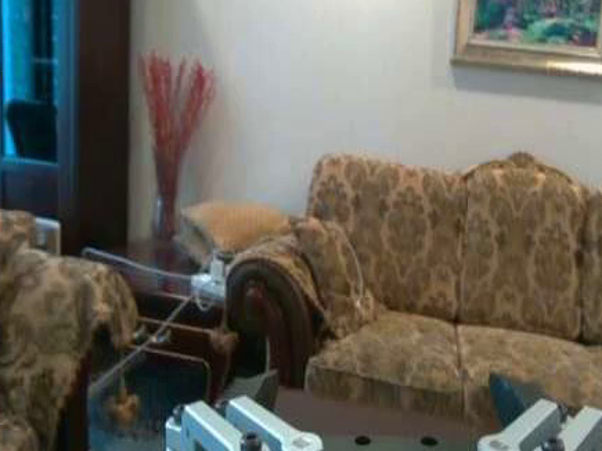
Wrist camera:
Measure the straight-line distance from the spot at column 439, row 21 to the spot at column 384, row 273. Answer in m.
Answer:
1.01 meters.
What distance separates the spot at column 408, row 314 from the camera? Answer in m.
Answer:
1.91 meters.
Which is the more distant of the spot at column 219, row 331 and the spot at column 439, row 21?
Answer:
The spot at column 439, row 21.
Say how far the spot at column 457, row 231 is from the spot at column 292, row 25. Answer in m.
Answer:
1.19 meters.
